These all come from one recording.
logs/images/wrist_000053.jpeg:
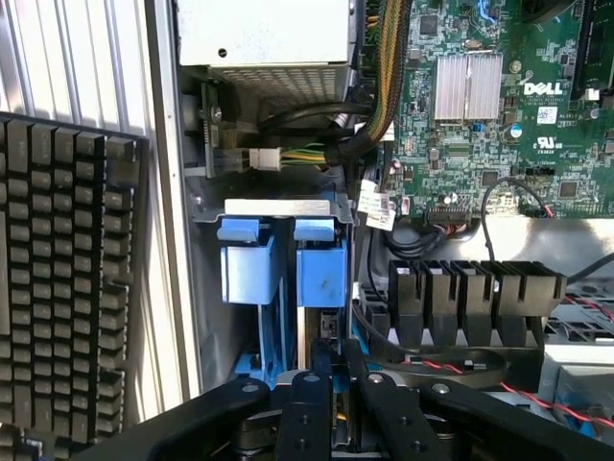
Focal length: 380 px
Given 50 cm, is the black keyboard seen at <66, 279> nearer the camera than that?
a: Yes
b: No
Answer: a: Yes
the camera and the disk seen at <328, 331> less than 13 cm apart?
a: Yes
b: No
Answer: b: No
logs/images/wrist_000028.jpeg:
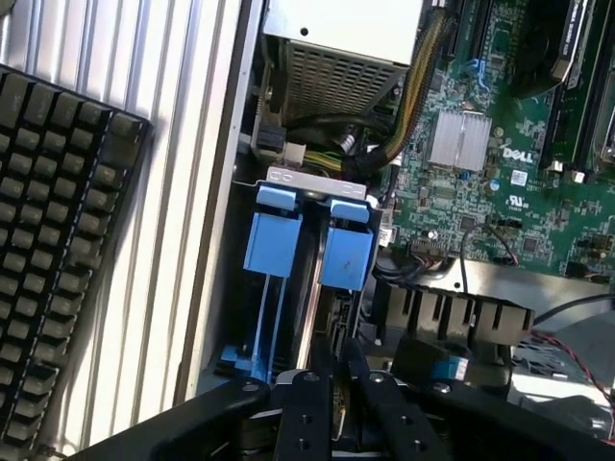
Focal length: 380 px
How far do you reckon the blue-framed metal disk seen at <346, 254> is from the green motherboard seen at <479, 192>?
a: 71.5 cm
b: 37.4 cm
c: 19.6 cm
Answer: c: 19.6 cm
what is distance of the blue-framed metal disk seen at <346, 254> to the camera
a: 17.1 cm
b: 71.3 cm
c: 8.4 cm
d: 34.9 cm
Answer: a: 17.1 cm
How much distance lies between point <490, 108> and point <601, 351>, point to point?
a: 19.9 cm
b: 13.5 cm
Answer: a: 19.9 cm
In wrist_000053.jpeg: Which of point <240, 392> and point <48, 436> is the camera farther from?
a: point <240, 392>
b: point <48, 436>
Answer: b: point <48, 436>
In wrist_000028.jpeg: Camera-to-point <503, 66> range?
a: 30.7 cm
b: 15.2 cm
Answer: a: 30.7 cm
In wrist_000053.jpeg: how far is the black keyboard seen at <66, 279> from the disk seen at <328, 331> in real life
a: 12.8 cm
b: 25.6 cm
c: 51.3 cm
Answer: b: 25.6 cm
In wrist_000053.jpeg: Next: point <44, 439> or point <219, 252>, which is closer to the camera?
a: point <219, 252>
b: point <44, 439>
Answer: a: point <219, 252>
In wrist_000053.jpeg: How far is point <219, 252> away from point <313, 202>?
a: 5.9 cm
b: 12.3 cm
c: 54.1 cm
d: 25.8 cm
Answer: a: 5.9 cm
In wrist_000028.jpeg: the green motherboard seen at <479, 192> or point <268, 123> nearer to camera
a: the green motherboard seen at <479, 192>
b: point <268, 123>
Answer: b: point <268, 123>
